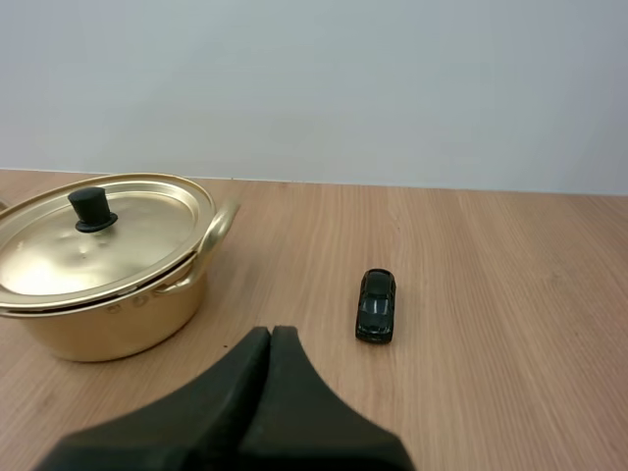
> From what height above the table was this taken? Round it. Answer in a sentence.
It's 22 cm up.
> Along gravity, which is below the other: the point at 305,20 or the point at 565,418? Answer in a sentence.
It's the point at 565,418.
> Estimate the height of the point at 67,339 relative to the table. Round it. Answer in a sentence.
Its height is 3 cm.
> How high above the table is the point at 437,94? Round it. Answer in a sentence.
Its height is 11 cm.
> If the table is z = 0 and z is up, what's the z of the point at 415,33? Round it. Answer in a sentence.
It's 17 cm up.
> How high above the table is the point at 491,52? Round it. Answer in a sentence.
Its height is 16 cm.
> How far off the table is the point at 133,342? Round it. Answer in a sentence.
It's 2 cm up.
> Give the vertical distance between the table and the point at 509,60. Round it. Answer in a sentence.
It's 15 cm up.
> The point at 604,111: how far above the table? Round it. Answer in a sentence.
It's 10 cm up.
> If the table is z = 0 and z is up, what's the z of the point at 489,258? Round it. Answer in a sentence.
Its height is 0 cm.
